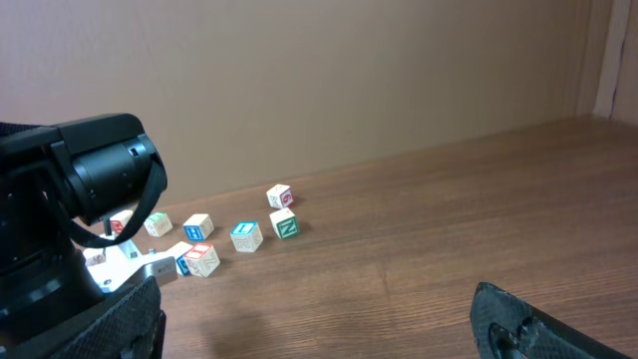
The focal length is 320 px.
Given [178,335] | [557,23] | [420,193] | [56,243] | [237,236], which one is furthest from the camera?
[557,23]

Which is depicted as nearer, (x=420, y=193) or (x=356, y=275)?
(x=356, y=275)

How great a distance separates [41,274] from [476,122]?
659mm

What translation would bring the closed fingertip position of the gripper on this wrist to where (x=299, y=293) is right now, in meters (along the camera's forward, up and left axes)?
(0.260, -0.092, 0.018)

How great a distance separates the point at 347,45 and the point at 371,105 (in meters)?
0.114

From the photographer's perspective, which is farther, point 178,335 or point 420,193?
point 420,193

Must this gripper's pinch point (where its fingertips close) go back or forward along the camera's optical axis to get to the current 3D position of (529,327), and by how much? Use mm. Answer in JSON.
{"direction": "back", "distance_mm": 25}

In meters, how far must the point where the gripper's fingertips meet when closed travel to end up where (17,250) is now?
0.185

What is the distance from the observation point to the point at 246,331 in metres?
0.324

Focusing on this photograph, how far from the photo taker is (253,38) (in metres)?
0.543

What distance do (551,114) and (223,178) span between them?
65.2 cm

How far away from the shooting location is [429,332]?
11.06 inches

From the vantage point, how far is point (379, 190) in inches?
20.55

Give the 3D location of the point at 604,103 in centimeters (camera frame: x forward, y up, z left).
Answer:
(59.5, 14.0, -53.7)

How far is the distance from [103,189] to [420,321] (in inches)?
10.82

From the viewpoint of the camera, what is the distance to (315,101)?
0.591 metres

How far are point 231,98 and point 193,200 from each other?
0.221 metres

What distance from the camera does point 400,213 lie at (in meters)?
0.451

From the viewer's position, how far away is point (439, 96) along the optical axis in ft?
1.957

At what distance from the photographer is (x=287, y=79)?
0.573 meters

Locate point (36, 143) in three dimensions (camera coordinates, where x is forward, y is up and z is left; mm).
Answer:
(180, 20, 157)

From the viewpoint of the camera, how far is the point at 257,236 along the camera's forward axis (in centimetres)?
44.8

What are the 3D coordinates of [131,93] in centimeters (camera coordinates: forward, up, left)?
(57.2, 15.2, 32.9)

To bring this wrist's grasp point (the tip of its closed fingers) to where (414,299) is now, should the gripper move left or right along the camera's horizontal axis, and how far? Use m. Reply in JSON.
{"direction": "right", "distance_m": 0.096}

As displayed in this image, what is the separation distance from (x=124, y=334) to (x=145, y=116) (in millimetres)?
597

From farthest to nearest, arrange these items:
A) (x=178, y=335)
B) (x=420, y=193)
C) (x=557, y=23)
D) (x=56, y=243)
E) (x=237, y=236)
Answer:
(x=557, y=23) → (x=420, y=193) → (x=237, y=236) → (x=178, y=335) → (x=56, y=243)
